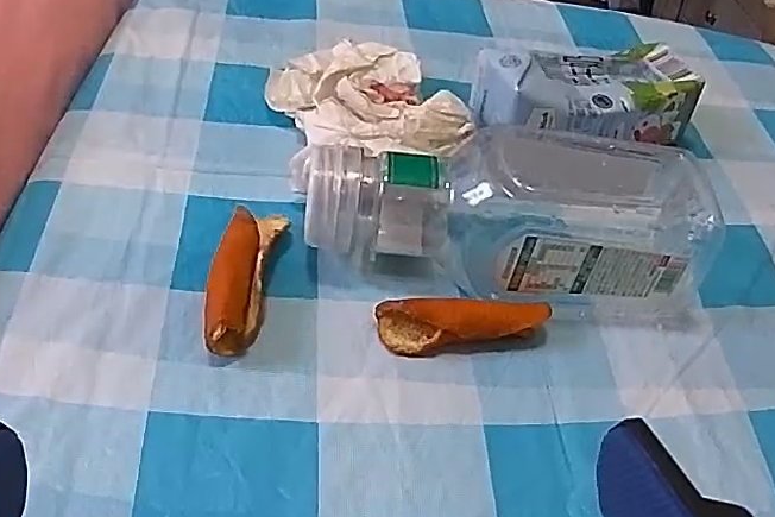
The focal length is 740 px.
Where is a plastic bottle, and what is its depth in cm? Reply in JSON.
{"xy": [593, 228], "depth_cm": 25.0}
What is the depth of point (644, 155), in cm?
26.9
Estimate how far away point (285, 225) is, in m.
0.297
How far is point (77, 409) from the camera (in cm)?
23.1
